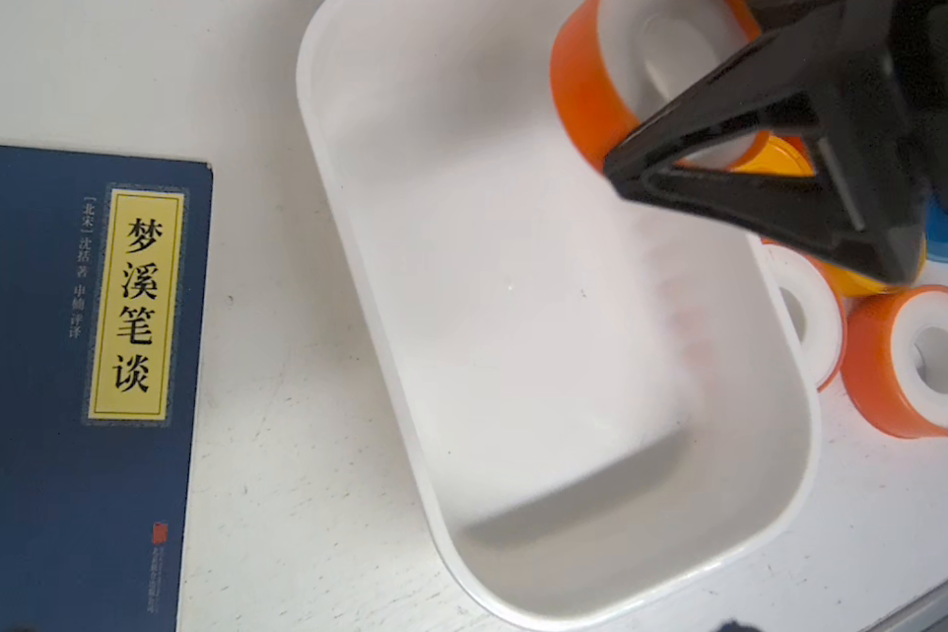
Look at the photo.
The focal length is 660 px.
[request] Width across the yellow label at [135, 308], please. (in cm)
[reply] Best guess: 3.0 centimeters.
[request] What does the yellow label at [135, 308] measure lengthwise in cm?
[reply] Best guess, 9.1 centimeters.
